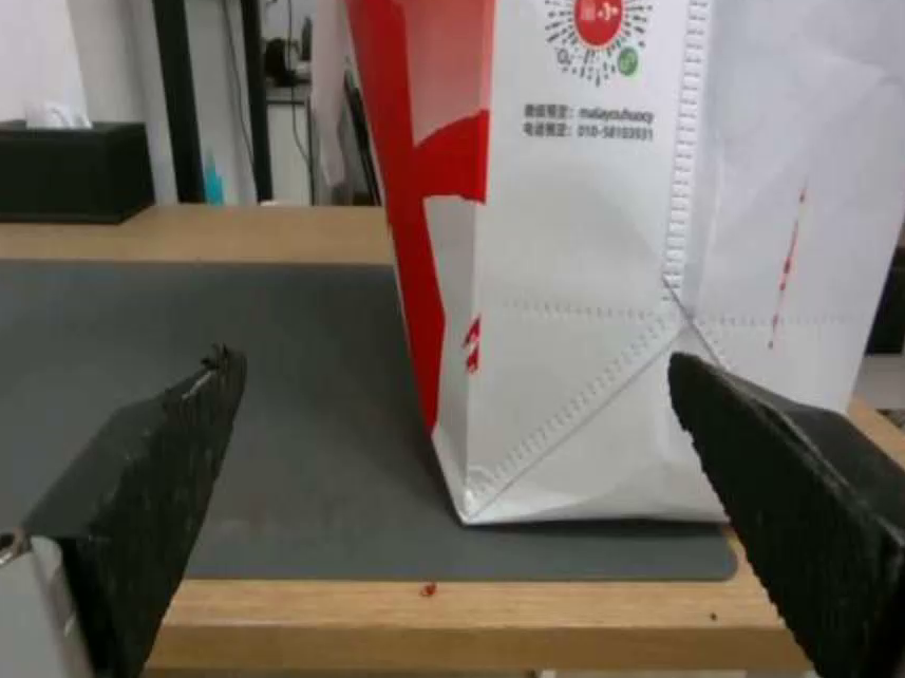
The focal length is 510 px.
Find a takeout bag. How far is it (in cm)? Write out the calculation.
Pixel: (635, 174)
Endpoints: (396, 254), (890, 254)
Size in the image = 890 - 396 = 494 px
Real size: about 24.6 cm
Depth = focal length * real size / size in the image = 510 * 24.6 / 494 = 25.4 cm
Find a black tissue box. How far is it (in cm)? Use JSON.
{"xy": [29, 174], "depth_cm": 70.3}
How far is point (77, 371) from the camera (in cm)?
41.1
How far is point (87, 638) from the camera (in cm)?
7.0
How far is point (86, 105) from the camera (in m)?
0.803
